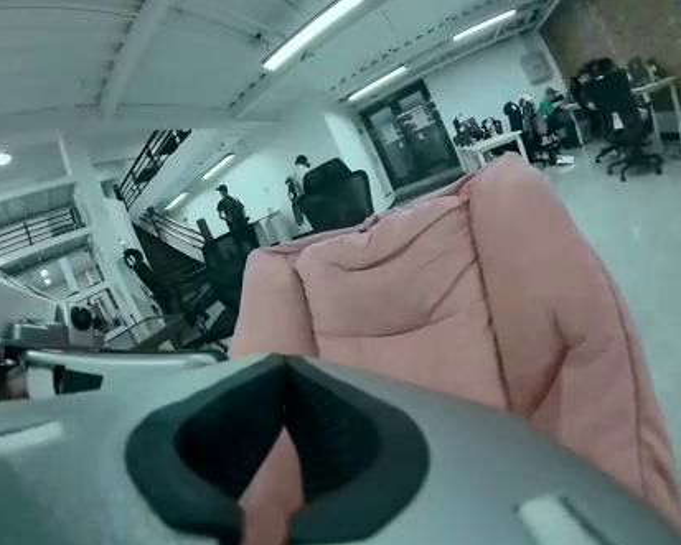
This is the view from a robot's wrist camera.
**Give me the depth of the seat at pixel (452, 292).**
about 1.5 feet

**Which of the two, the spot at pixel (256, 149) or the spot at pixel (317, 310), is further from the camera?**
the spot at pixel (256, 149)

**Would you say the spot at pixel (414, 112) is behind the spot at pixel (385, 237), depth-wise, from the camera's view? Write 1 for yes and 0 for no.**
1

